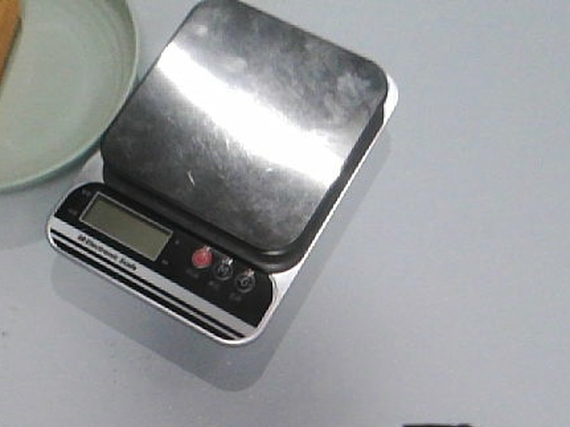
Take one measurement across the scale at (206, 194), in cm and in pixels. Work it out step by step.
True size: about 19.7 cm
Edge pixels: (143, 298), (300, 29)
Size in pixels = sqrt((300 - 143)^2 + (298 - 29)^2) = 311 px
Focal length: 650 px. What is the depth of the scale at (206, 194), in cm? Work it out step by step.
Depth = focal length * true size / size in pixels = 650 * 19.7 / 311 = 41.2 cm
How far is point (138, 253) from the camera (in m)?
0.38
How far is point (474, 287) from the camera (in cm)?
39.2
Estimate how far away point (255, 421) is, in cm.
36.8
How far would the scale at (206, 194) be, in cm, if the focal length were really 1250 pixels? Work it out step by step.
Depth = focal length * true size / size in pixels = 1250 * 19.7 / 311 = 79.2 cm
